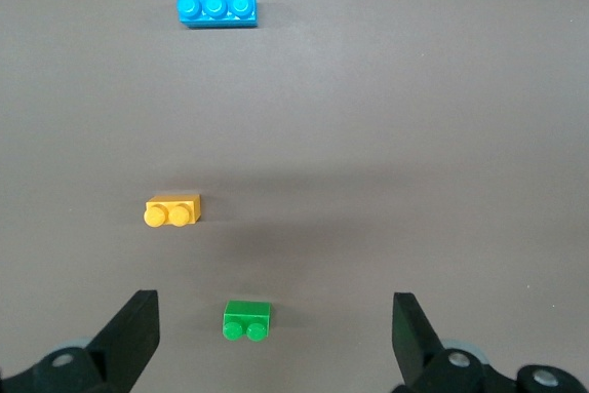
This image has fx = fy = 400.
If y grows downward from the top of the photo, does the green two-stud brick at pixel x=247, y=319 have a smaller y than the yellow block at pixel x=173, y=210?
no
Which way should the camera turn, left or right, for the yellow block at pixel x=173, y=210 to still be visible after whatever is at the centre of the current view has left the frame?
left
